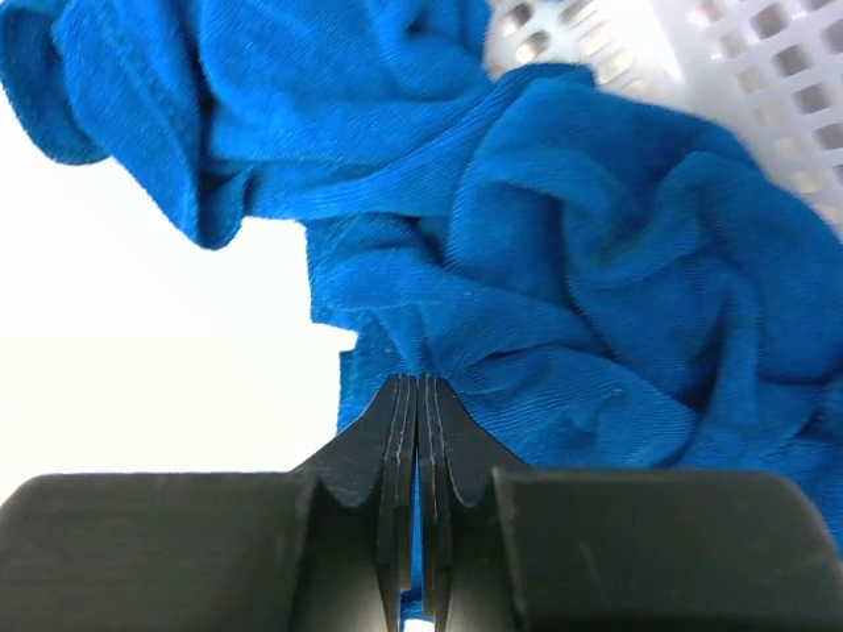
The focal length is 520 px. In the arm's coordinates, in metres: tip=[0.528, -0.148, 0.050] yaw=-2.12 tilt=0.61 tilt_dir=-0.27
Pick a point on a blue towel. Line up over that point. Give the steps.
Blue towel: at (572, 250)
Where the gripper would land: (430, 337)
Gap right in the picture ≈ 0.043 m
Gap up in the picture ≈ 0.038 m
Picture right, in the arm's axes = (cos(yaw), sin(yaw)) = (cos(-2.12), sin(-2.12)) = (-0.522, -0.853)
Picture up, in the arm's axes = (-sin(yaw), cos(yaw)) = (0.853, -0.522)
Move = gap right × picture right + gap up × picture up = 0.043 × (-0.522, -0.853) + 0.038 × (0.853, -0.522) = (0.010, -0.057) m
New position = tip + move = (0.528, -0.148) + (0.010, -0.057) = (0.538, -0.205) m
Length of the move = √(0.010² + (-0.057)²) = 0.058 m
Lined up before moving (within 0.02 m)? 0.058 ≥ 0.02, so no
